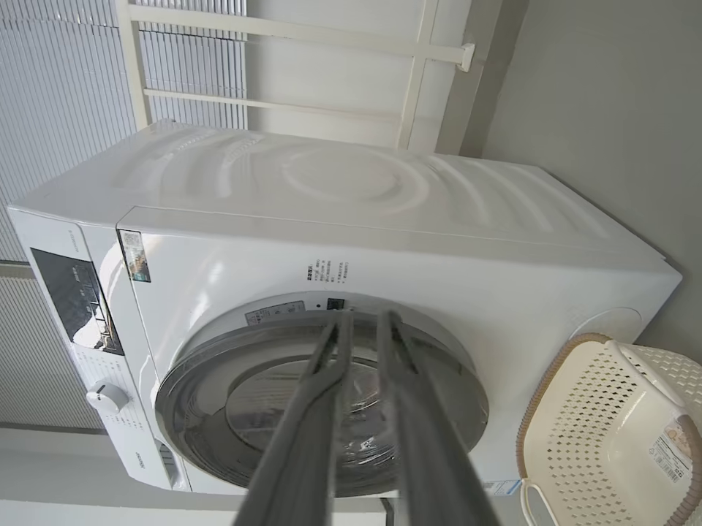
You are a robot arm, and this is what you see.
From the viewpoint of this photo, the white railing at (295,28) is 96.6cm away.
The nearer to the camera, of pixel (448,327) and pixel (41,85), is pixel (448,327).
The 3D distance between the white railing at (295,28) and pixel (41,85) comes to 77.1cm.
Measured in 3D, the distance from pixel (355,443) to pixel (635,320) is 47.7cm.
